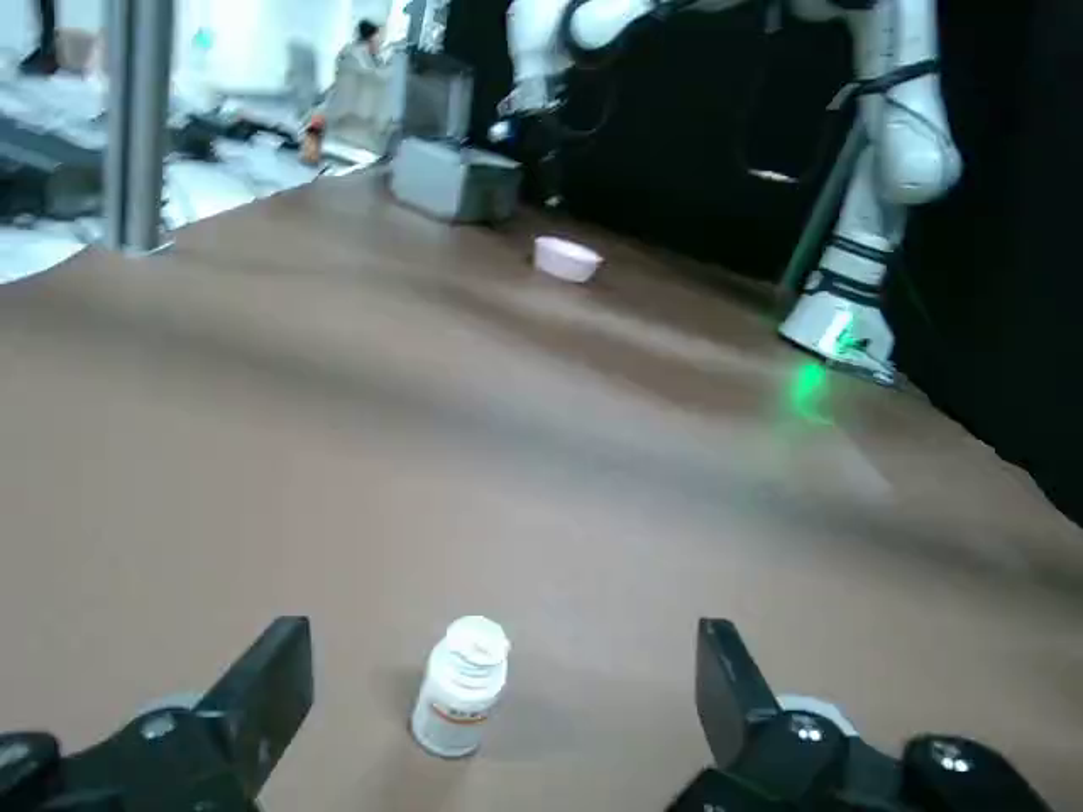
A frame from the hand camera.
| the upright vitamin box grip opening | 0.03 meters |
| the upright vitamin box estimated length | 0.06 meters |
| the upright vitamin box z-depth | 0.27 meters |
